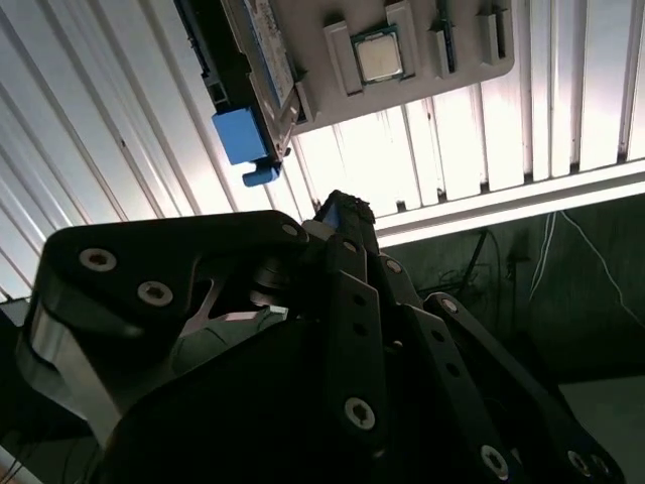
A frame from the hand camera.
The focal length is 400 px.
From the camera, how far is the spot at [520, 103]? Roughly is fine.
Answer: around 34 centimetres
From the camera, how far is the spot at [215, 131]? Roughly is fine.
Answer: around 36 centimetres
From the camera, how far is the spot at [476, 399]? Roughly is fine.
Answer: around 8 centimetres
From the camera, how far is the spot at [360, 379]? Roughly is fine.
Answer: around 7 centimetres
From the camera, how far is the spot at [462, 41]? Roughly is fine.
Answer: around 31 centimetres
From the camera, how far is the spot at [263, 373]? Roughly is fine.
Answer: around 7 centimetres
